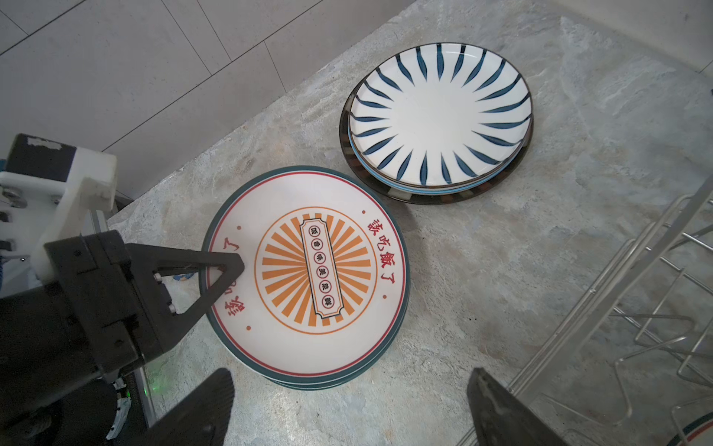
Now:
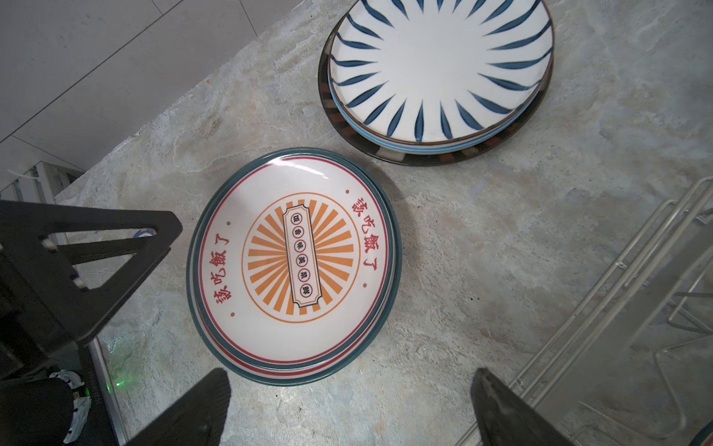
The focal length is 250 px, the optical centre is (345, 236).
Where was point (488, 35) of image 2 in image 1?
[479, 101]
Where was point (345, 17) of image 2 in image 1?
[363, 82]
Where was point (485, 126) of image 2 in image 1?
[478, 174]
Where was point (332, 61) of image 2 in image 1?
[351, 117]
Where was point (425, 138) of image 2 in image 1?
[428, 182]
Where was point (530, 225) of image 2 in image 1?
[520, 256]
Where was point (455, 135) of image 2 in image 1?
[453, 180]
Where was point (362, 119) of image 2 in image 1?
[376, 165]
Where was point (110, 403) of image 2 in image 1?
[146, 405]
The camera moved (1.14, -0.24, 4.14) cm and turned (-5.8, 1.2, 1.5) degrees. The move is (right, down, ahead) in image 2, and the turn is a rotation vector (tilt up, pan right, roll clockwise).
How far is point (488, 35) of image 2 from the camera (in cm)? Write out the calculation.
Same point in image 1: (479, 101)
Lens distortion: small, but non-square pixels can throw off triangulation
Depth: about 24.0 cm
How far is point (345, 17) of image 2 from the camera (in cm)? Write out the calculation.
Same point in image 1: (363, 82)
Lens distortion: small, but non-square pixels can throw off triangulation
Depth: about 27.1 cm
